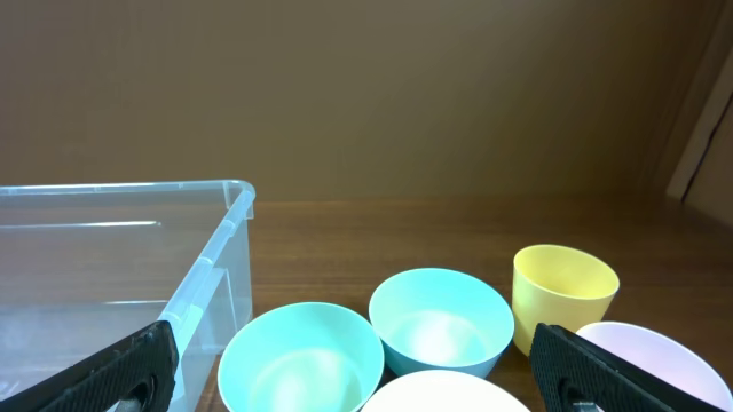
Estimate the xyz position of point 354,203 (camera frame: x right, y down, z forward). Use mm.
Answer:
(-15, -2, 629)

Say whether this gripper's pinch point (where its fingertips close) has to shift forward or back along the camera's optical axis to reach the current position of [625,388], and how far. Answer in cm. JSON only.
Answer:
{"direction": "back", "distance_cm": 3.0}

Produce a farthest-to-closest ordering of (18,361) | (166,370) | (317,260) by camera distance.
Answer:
1. (317,260)
2. (18,361)
3. (166,370)

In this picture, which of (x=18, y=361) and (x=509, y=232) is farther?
(x=509, y=232)

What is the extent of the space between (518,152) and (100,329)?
0.62 m

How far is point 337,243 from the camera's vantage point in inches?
20.07

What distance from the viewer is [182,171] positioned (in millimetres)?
605

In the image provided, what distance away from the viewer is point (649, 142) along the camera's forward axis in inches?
24.73

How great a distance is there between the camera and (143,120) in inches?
22.34

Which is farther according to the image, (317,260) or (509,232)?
(509,232)

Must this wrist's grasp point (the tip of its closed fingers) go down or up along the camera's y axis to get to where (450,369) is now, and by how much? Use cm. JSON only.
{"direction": "down", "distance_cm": 8.3}

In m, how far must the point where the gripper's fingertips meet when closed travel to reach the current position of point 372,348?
0.21

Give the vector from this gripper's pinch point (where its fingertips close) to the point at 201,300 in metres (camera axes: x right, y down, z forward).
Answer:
(-0.089, 0.018, 0.108)

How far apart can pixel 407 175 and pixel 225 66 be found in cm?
32.8

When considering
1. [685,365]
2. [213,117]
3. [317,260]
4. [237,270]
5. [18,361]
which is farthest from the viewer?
[213,117]

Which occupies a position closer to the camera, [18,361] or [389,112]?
[18,361]

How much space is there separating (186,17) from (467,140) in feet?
1.49

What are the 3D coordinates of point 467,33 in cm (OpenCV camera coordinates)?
(15.3, -25.0, 53.9)

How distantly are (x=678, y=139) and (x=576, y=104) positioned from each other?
7.85 inches

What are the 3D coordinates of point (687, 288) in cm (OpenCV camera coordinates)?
(36.2, 9.4, 41.0)

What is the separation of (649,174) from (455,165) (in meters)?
0.36

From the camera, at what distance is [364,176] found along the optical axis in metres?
0.63

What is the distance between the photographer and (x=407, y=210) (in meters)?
0.60

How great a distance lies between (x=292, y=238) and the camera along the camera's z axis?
20.51 inches

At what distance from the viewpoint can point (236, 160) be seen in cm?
60.3

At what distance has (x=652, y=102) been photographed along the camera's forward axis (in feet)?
1.97

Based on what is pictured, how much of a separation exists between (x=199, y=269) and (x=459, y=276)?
0.781 feet
